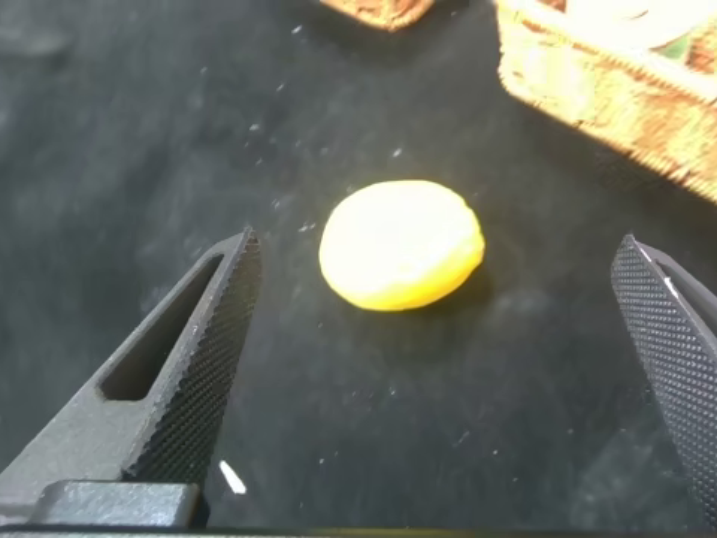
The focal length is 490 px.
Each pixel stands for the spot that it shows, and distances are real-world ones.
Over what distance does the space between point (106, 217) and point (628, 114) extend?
358 mm

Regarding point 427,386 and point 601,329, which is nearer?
point 601,329

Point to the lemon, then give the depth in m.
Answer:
(402, 244), 0.229 m

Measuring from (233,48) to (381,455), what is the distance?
0.337 m

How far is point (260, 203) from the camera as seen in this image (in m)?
0.333

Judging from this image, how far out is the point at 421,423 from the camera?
0.241 m

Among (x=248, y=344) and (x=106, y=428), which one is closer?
(x=106, y=428)

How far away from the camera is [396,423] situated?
0.246 m

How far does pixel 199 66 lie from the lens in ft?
1.352

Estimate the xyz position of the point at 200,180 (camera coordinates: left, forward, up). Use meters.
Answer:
(0.113, 0.362, 0.064)

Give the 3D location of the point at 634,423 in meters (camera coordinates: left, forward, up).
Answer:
(-0.123, 0.205, -0.069)

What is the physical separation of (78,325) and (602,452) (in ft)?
1.110

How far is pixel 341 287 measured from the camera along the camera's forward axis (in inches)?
9.57

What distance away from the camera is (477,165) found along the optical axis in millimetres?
283

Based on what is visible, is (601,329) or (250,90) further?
(250,90)

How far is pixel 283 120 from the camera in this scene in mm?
355

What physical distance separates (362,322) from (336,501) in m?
0.093

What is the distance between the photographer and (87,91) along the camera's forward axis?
454mm
